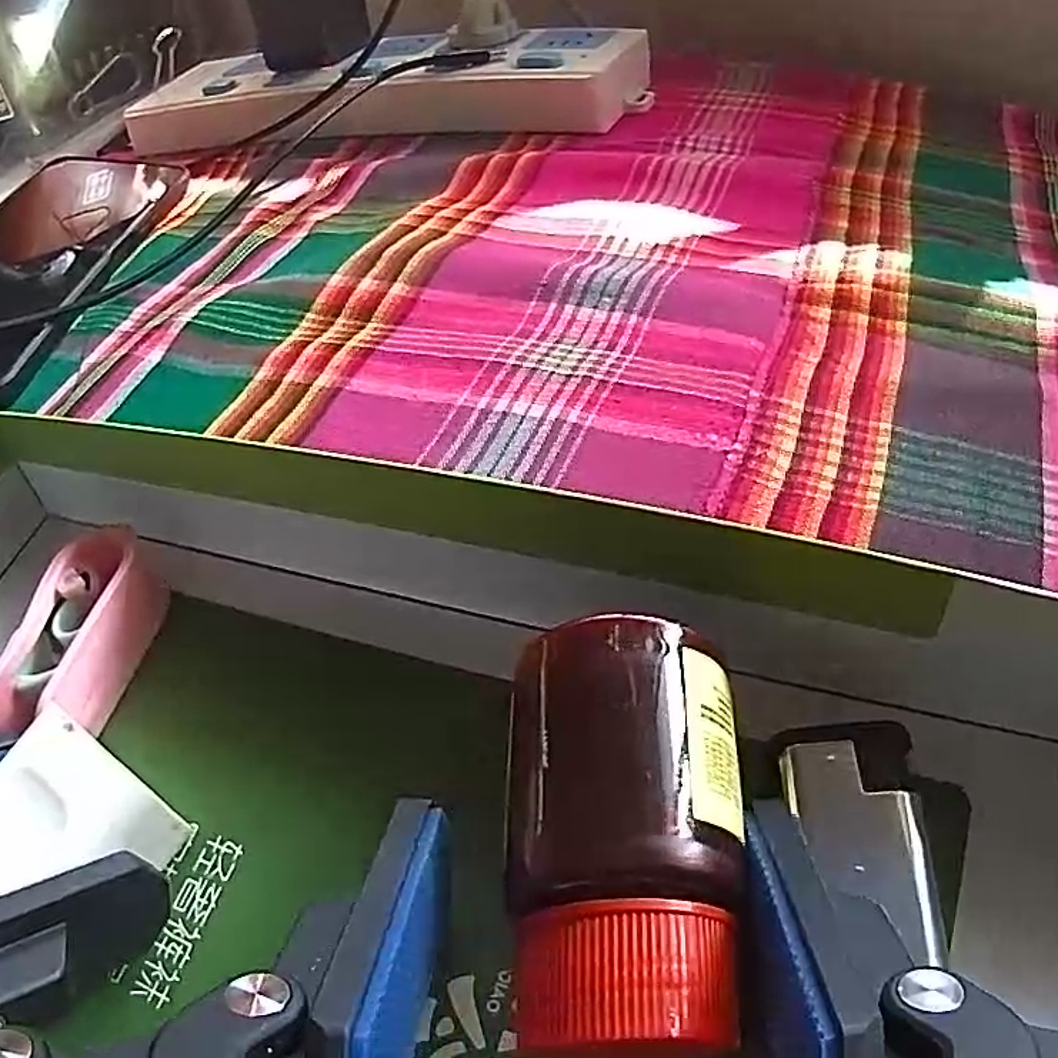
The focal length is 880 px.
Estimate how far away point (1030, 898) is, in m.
0.117
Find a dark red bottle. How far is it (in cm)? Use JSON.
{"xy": [624, 746], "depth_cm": 10.5}
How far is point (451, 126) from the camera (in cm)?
31.5
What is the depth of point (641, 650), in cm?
11.3
